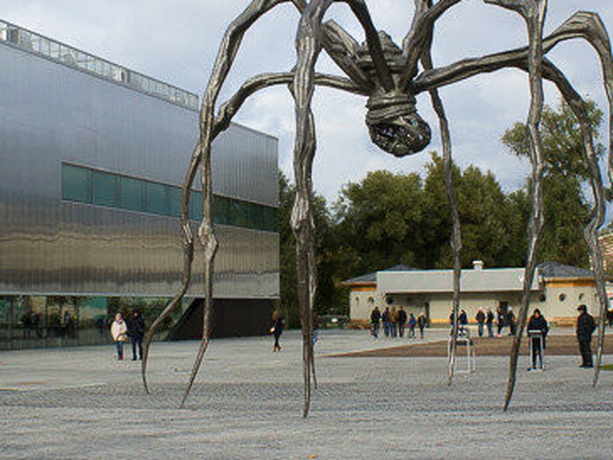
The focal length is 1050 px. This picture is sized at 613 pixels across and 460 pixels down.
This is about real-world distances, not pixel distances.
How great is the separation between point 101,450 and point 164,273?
126ft

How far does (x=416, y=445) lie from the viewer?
11.2 metres

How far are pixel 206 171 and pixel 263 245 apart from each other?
4710 cm

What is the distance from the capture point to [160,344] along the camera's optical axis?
1893 inches

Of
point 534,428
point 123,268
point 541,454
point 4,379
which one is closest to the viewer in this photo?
point 541,454

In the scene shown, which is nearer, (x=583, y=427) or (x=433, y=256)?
(x=583, y=427)

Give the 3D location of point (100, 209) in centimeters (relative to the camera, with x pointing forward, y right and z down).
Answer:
(4376, -868, -87)

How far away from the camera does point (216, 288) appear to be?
173 ft

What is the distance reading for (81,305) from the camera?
43.5m

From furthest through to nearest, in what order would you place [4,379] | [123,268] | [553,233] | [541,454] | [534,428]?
[553,233]
[123,268]
[4,379]
[534,428]
[541,454]

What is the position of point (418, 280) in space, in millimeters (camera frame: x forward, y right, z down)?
(62971, 6603, 2910)

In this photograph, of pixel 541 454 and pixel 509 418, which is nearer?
pixel 541 454

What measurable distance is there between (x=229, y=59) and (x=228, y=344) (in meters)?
37.5

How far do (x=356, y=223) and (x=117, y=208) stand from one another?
34188mm

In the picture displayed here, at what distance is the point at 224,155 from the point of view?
5382cm

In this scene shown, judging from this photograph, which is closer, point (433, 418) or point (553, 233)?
point (433, 418)

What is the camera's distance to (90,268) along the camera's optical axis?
43.4 meters

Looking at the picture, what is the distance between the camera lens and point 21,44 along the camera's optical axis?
39.8 metres

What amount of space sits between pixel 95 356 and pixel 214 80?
2591 centimetres

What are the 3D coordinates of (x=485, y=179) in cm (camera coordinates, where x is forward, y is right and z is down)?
(7727, 1311, -378)

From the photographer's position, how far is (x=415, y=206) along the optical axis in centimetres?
7404

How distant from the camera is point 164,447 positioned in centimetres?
1146

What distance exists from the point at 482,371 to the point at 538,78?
15.2 metres
